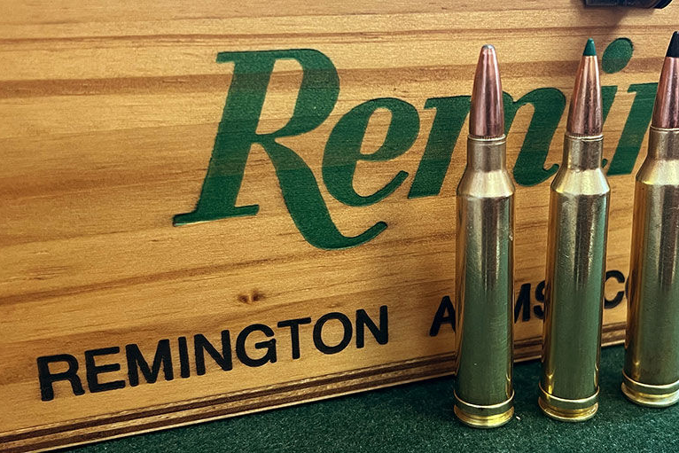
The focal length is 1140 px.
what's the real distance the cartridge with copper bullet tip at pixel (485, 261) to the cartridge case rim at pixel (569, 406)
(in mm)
42 millimeters
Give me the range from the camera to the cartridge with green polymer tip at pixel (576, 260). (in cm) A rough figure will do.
25 centimeters
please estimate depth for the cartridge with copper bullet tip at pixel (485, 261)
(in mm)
247 millimeters
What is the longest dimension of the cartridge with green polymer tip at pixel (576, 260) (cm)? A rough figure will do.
8 centimeters
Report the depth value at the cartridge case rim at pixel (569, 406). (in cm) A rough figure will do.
26 centimeters
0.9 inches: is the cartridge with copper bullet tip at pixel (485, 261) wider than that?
Nope
